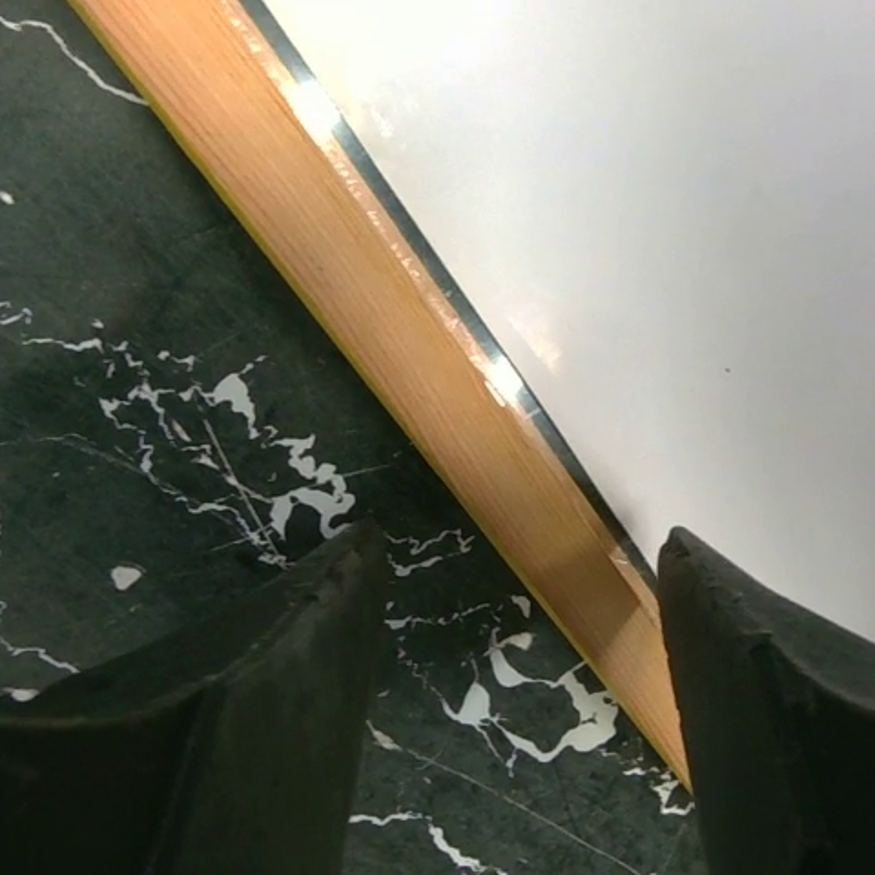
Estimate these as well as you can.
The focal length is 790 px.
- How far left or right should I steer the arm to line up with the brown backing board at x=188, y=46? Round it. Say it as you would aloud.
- left four centimetres
